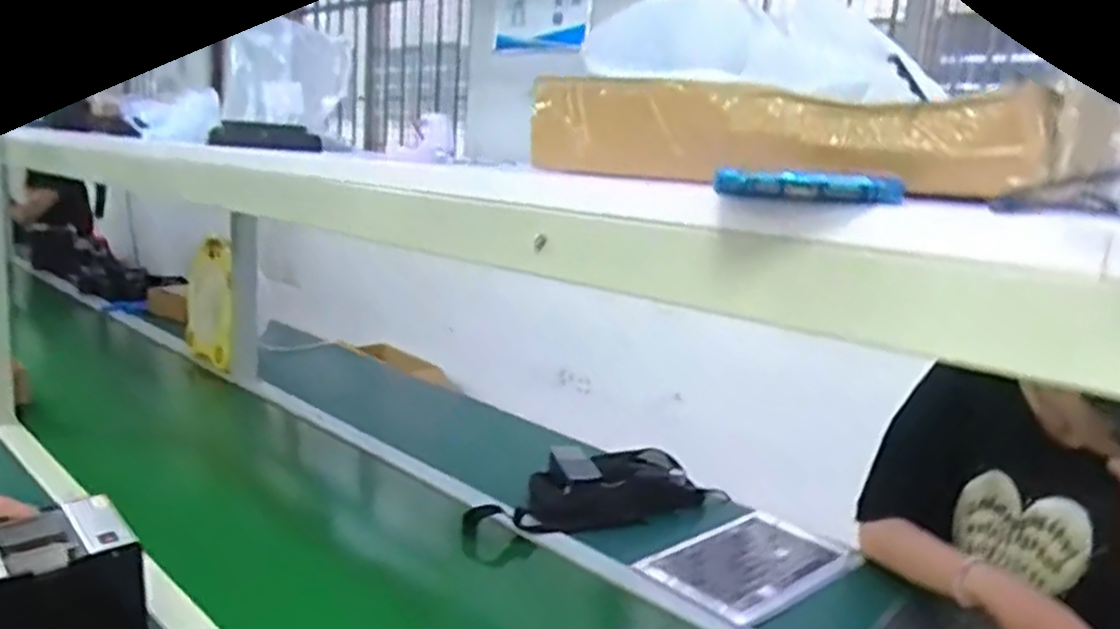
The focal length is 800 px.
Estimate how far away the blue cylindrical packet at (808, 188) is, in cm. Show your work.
Edges: (712, 182), (905, 191)
True size: about 8.1 cm
Size in the image = sqrt((905 - 712)^2 + (191 - 182)^2) = 193 px
Distance = focal length * true size / size in the image = 800 * 8.1 / 193 = 33.6 cm
